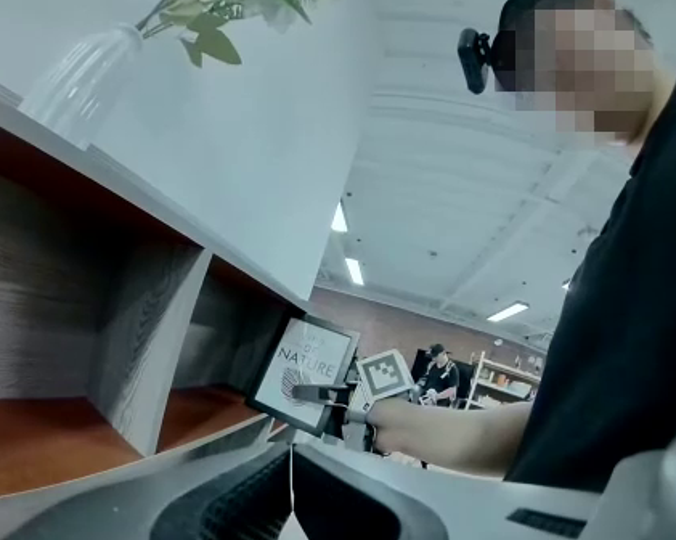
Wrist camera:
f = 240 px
More than 0.2 meters between the camera and the spot at (97,172)? no
Which is further off, the spot at (498,254) or the spot at (424,278)? spot at (424,278)
Compute the depth of the spot at (402,192) in camera coordinates. Answer in meters. Number only. 2.61
Under 0.5 meters from the camera, the spot at (275,346)? yes
Does the spot at (415,175) lie farther from the camera than the spot at (81,264)? yes
